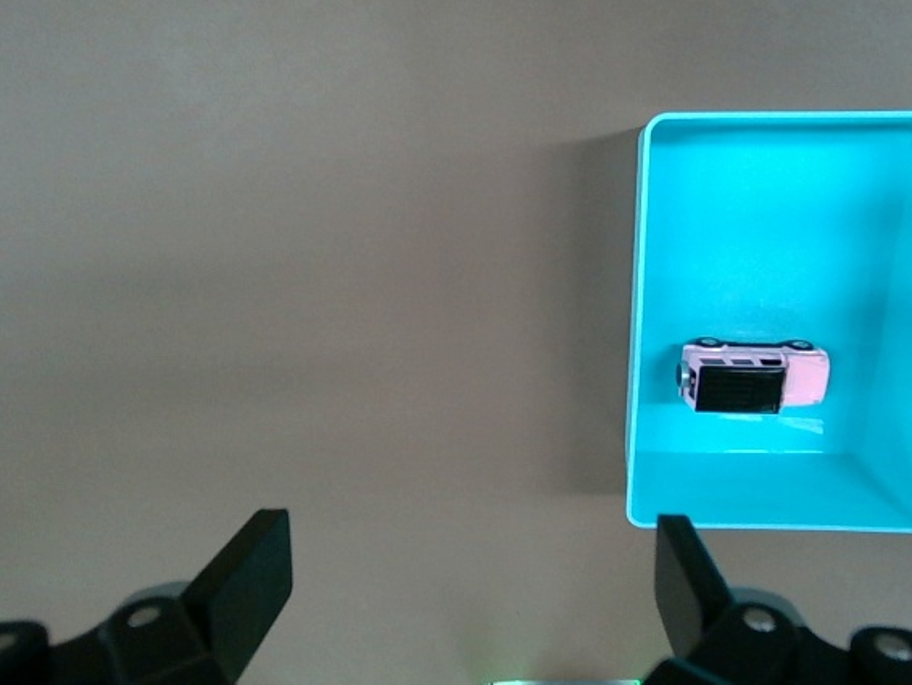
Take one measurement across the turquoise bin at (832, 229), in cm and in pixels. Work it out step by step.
Real size: about 32.7 cm
Opposite edges: (817, 528), (825, 114)
Size in the image = sqrt((825 - 817)^2 + (528 - 114)^2) = 414 px
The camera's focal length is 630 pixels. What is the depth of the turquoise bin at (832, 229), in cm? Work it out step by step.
Depth = focal length * real size / size in the image = 630 * 32.7 / 414 = 49.8 cm
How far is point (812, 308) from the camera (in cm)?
54.5
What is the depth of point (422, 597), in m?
0.660
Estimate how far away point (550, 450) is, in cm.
60.2
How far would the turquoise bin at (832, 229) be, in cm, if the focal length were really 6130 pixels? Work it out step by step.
Depth = focal length * real size / size in the image = 6130 * 32.7 / 414 = 484.2 cm
